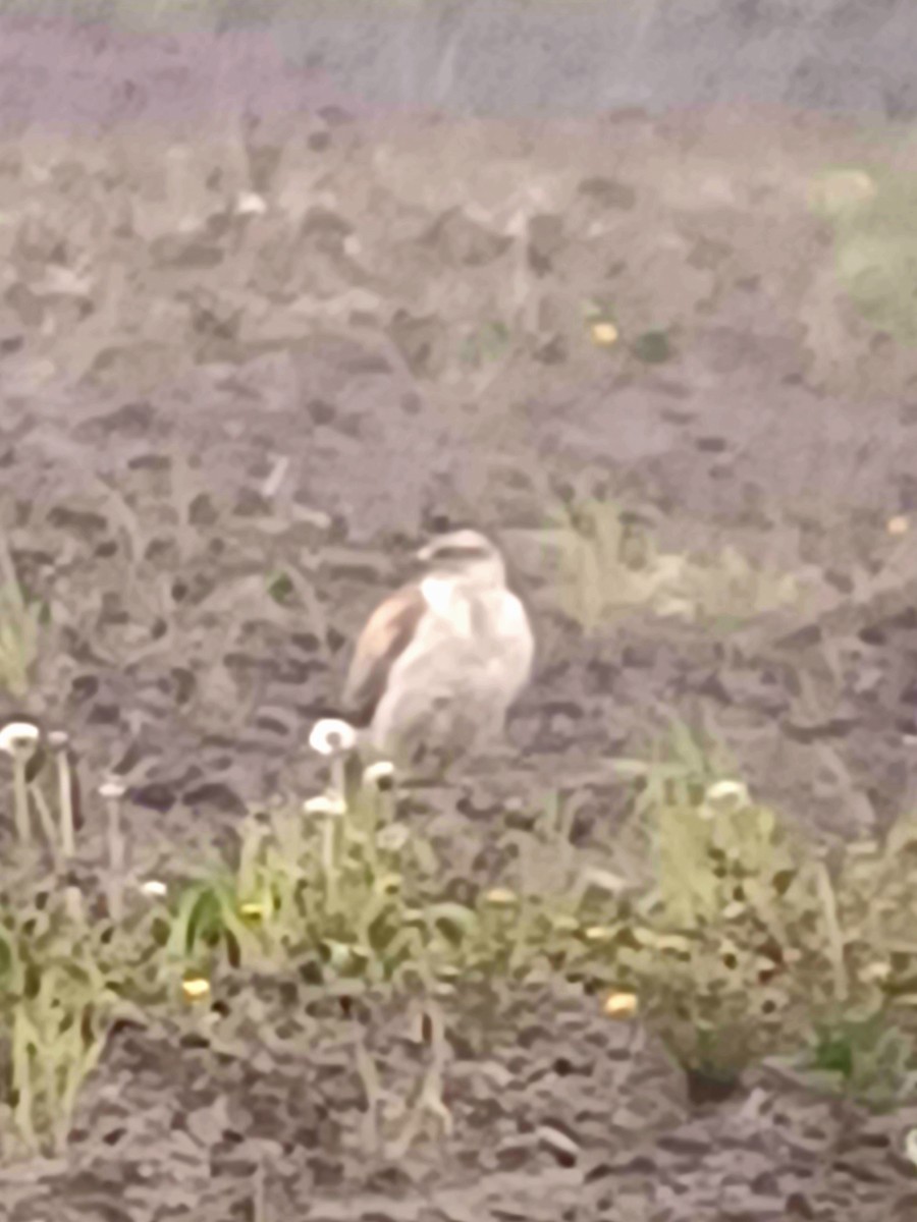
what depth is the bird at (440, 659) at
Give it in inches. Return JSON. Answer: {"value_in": 150.3}
